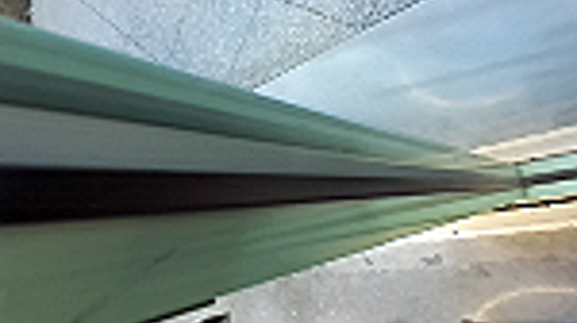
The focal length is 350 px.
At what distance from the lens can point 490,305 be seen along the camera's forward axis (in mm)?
824

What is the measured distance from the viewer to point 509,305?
0.80 metres

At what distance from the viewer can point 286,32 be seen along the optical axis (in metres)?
1.30

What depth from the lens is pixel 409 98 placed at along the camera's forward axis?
99.8cm

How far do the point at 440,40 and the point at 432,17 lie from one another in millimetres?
75

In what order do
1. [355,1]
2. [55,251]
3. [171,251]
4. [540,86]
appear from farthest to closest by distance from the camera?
[355,1] > [540,86] > [171,251] > [55,251]

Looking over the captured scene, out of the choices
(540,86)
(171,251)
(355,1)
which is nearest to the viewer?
(171,251)

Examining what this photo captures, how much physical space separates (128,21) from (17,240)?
1.96m

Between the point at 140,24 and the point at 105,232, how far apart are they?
6.106 ft

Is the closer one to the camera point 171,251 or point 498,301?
point 171,251

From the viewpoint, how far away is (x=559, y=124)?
78.1cm

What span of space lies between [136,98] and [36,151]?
58 millimetres

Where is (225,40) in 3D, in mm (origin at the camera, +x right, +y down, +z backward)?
(-261, -501, -1452)

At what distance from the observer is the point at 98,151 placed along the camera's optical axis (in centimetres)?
13.8

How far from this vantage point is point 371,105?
1068 millimetres

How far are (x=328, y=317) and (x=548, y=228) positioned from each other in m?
0.66

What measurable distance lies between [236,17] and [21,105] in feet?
4.59

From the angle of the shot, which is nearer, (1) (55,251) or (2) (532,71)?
(1) (55,251)

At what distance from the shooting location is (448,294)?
0.88 m

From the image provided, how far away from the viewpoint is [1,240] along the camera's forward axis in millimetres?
113

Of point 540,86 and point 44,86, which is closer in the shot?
point 44,86

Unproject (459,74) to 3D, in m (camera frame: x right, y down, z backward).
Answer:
(0.459, -0.233, -0.922)

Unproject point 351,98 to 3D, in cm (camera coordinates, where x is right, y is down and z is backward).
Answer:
(20.4, -20.3, -111.2)
